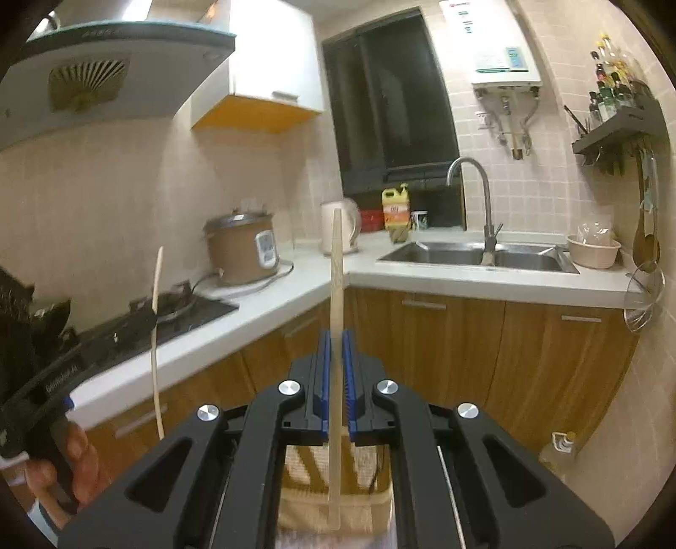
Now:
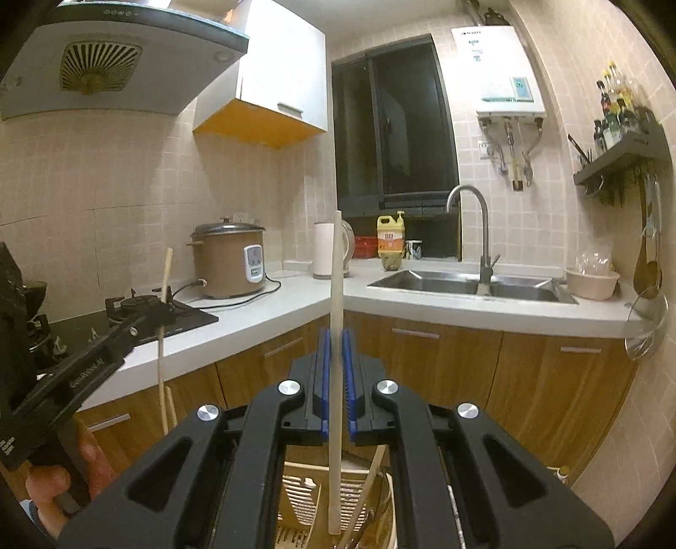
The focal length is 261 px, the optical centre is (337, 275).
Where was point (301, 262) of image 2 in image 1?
[311, 241]
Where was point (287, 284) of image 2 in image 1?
[300, 264]
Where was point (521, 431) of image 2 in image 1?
[528, 397]
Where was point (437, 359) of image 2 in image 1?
[446, 329]
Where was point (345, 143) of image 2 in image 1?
[344, 121]
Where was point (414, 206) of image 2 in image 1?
[417, 178]
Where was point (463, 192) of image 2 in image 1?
[463, 164]
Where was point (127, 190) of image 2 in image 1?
[134, 194]
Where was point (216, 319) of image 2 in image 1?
[236, 306]
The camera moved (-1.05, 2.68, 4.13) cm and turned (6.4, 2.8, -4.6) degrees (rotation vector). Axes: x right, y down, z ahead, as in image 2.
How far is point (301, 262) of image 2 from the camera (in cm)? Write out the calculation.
Same point in image 1: (311, 241)
Lens distortion: small
Without the rotation = (311, 241) rotated by (-6.4, -2.8, 4.6) degrees = (300, 268)
Shift in y = 268 - 262 = 6 px, too small to triangulate
Depth: about 133.2 cm
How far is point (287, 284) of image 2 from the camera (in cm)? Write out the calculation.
Same point in image 1: (300, 264)
Lens distortion: small
Without the rotation = (300, 264) rotated by (-6.4, -2.8, 4.6) degrees = (287, 290)
Shift in y = 290 - 284 = 6 px, too small to triangulate
Depth: about 102.4 cm
